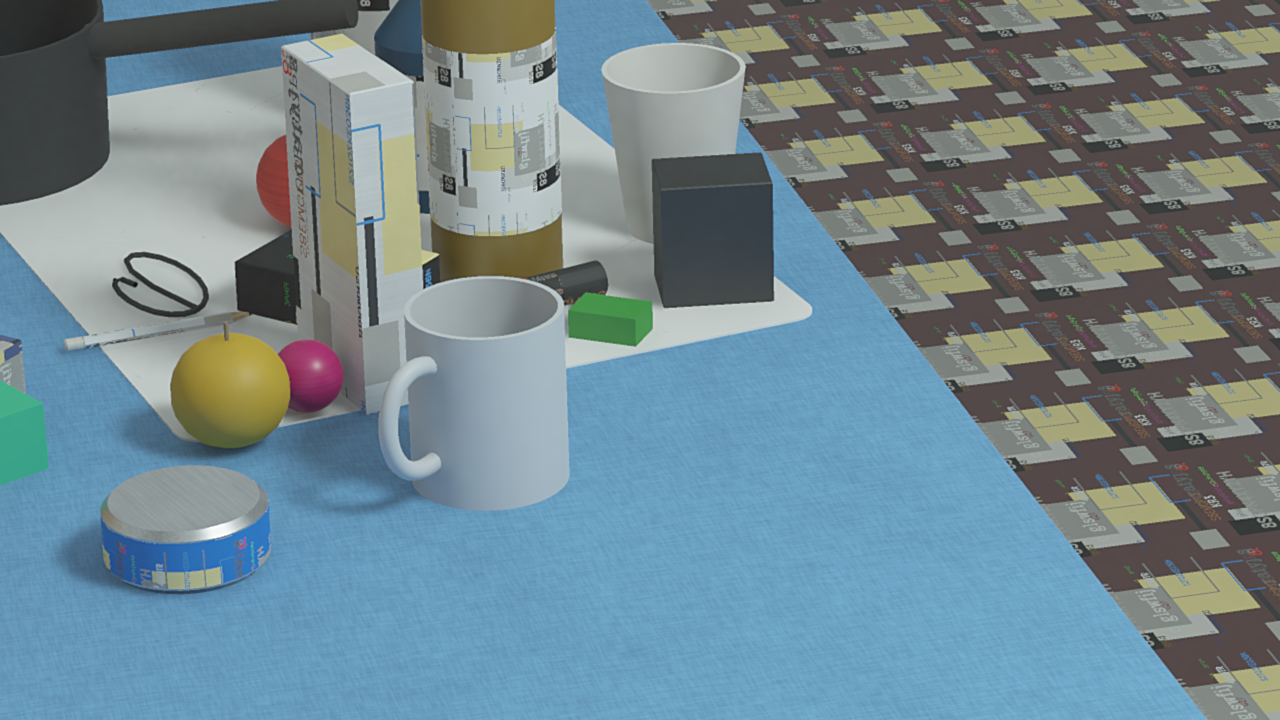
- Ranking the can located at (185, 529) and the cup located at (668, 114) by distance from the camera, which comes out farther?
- The cup.
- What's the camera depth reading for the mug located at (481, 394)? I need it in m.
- 2.36 m.
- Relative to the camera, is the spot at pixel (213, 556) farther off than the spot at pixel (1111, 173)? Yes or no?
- No.
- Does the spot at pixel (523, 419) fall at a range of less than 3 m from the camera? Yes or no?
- Yes.
